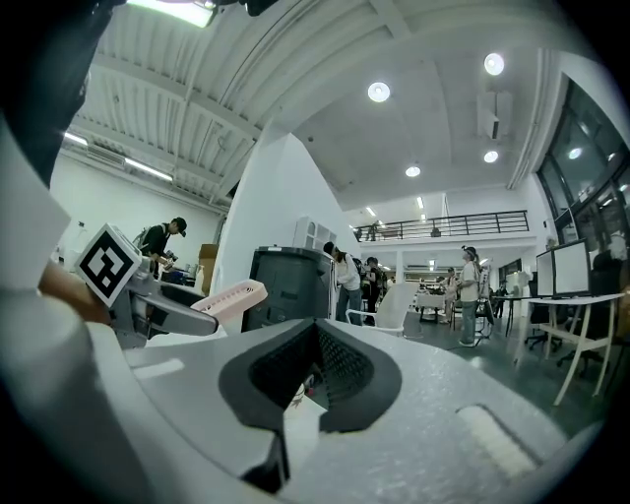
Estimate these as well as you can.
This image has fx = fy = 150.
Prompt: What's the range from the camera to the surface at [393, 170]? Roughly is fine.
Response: approximately 17 ft

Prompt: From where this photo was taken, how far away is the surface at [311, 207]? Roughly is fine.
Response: approximately 9 ft

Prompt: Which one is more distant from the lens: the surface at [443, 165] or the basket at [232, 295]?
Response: the surface at [443, 165]

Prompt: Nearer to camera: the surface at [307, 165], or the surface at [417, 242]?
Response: the surface at [307, 165]

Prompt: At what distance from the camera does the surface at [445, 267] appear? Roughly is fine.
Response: approximately 15 ft

